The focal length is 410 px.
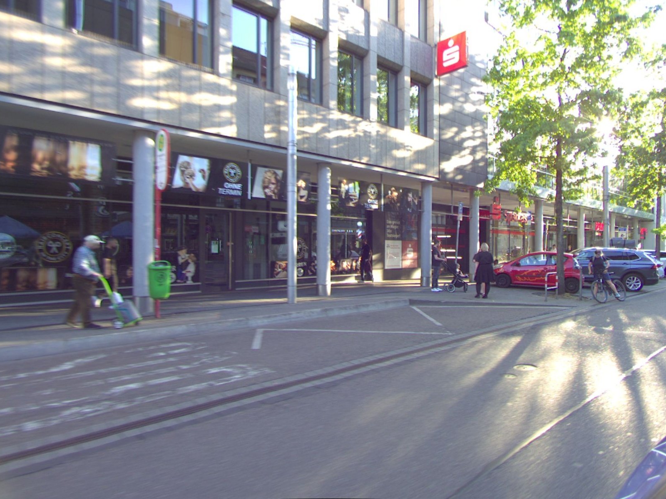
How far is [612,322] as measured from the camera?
8631 mm

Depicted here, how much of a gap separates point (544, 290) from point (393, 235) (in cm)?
653

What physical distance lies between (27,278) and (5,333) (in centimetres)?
424

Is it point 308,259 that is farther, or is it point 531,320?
point 308,259

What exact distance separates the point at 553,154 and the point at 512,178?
79.7 inches

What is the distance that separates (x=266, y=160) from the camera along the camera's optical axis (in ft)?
40.2

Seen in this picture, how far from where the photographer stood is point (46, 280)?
10.4m

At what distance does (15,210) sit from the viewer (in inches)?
583

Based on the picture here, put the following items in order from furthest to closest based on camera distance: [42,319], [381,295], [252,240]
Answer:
[252,240] > [381,295] > [42,319]

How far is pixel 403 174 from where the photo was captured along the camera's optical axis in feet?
48.2

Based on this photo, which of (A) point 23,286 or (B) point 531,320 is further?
(A) point 23,286

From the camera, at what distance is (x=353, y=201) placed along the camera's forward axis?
13.0 metres

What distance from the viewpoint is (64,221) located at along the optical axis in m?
15.8

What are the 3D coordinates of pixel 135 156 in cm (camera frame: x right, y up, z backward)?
(-423, 192, -883)

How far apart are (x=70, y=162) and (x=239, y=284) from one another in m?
6.81

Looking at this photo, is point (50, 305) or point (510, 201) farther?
point (510, 201)

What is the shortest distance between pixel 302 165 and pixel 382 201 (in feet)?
9.90

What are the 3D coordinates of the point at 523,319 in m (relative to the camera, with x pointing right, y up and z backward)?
(4.24, -1.51, -9.22)

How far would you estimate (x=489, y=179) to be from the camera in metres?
14.7

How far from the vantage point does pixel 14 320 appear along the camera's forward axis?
25.5 feet

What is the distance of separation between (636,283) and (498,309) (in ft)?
32.1

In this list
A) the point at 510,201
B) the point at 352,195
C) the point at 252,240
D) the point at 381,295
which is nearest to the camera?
the point at 381,295

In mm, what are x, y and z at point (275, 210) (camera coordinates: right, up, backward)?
(-2058, 1364, -14777)
